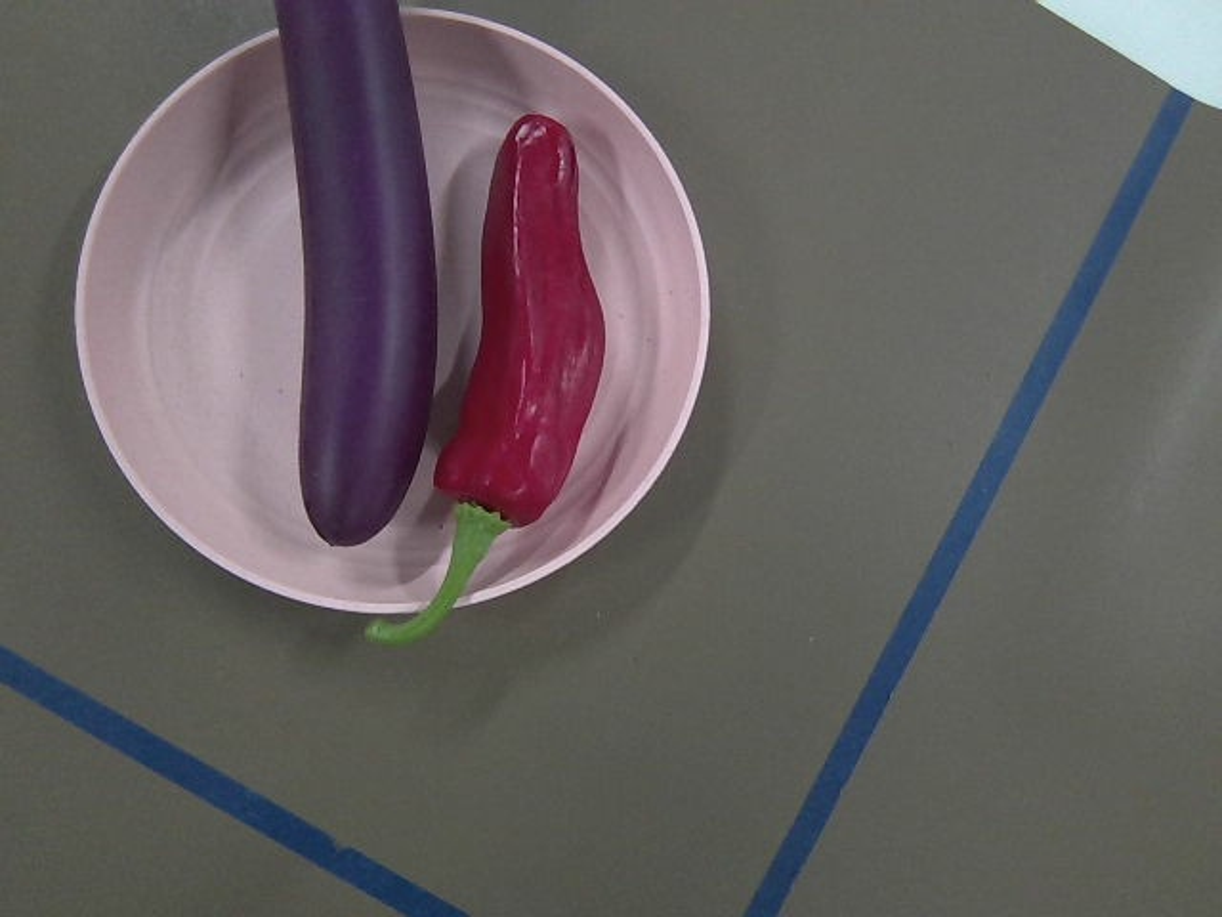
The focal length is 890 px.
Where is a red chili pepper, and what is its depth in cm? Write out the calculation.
Pixel: (537, 371)
Edges: (457, 598), (576, 167)
Apparent size = √((576 − 457)² + (598 − 167)²) = 447 px
True size ≈ 14.5 cm
Distance from the camera = focal length × true size / apparent size = 890 × 14.5 / 447 = 28.9 cm
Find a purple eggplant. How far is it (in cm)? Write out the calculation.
Pixel: (363, 180)
Edges: (304, 273), (434, 266)
Apparent size = √((434 − 304)² + (273 − 266)²) = 130 px
True size ≈ 3.8 cm
Distance from the camera = focal length × true size / apparent size = 890 × 3.8 / 130 = 26.0 cm
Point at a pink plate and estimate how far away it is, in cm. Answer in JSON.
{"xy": [188, 285], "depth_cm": 29.8}
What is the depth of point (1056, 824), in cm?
30.7
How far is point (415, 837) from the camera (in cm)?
29.2
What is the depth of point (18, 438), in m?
0.296
